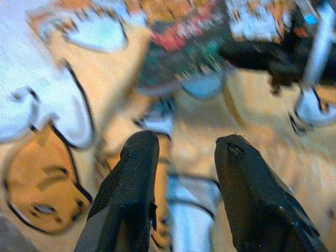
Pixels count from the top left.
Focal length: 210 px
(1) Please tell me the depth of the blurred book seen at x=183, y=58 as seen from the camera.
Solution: 30.6 cm or so.
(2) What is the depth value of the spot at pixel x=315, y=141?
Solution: 32.5 cm or so.
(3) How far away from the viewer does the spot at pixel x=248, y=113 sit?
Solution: Estimated at 35.8 cm.
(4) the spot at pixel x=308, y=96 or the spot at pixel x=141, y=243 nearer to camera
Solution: It looks like the spot at pixel x=141, y=243 is nearer.
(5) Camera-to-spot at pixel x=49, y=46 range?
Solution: Depth: 45.6 cm.
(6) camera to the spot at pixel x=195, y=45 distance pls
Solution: Looks like 30.7 cm.
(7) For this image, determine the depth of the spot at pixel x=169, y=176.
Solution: 28.6 cm, roughly.
